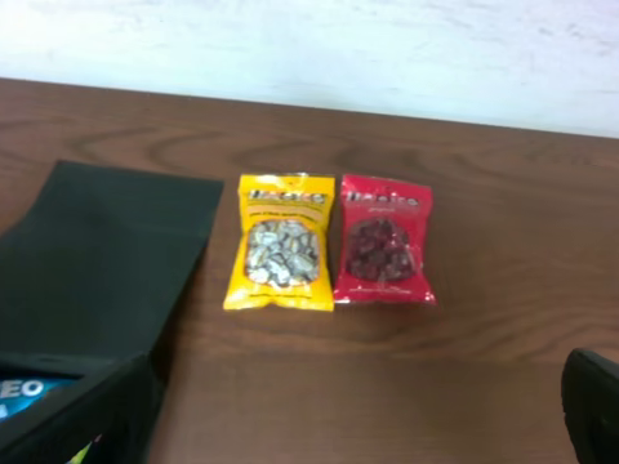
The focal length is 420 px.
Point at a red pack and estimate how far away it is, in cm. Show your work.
Pixel: (386, 204)
Edge pixels: (343, 239), (424, 239)
Size in pixels = 424 − 343 = 81 px
Actual size ≈ 9.5 cm
Distance = focal length × actual size ÷ size in pixels = 420 × 9.5 ÷ 81 = 49.3 cm
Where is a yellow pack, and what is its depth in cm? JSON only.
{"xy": [280, 277], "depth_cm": 43.8}
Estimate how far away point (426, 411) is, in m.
0.416
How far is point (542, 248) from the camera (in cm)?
53.4
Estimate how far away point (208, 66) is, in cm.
57.5
